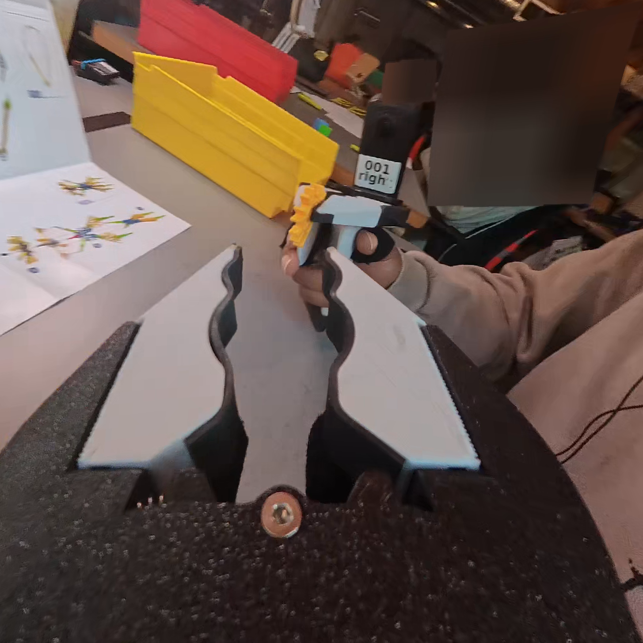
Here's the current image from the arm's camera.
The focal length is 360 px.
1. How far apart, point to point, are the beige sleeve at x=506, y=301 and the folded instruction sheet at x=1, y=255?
20.3 inches
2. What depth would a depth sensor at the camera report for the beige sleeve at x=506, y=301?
17.9 inches
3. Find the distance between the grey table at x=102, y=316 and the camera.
10.4 inches
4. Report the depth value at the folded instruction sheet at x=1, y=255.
9.9 inches
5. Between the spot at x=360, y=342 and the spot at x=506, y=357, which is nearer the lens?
The spot at x=360, y=342
